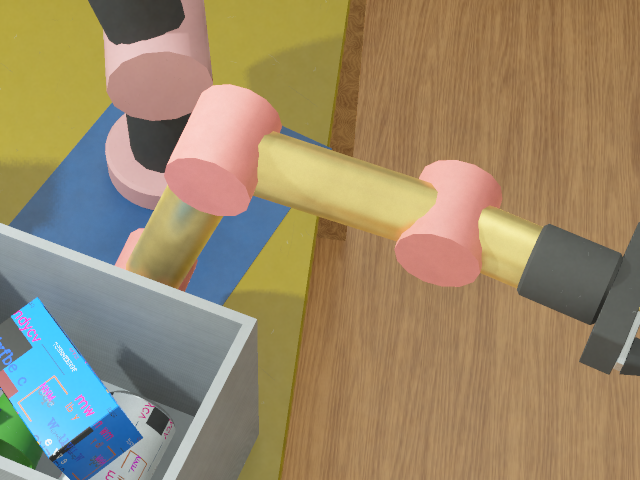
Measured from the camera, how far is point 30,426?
1.09 m

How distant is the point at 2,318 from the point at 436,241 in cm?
48.4

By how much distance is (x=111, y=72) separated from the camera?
1.25 meters

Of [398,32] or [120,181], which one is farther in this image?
[398,32]

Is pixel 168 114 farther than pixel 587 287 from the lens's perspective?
Yes

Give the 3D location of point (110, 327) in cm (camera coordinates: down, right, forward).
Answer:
(7.9, -19.0, 120.5)

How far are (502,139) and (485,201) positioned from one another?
1631 millimetres

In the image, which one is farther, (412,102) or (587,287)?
(412,102)

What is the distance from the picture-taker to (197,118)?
1.01 meters

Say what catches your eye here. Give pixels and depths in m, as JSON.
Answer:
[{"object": "box", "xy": [60, 395], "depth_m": 1.095}]

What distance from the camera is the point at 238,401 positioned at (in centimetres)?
114.3

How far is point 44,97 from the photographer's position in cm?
151.1

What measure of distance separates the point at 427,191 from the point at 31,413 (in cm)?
37.3

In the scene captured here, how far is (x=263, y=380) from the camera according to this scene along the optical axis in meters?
1.32

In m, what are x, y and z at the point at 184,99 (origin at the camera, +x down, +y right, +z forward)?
(-0.137, -0.132, 1.292)

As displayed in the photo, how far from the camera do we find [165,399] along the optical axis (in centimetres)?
128.5

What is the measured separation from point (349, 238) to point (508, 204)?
32.0 cm

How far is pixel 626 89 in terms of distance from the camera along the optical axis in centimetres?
273.0
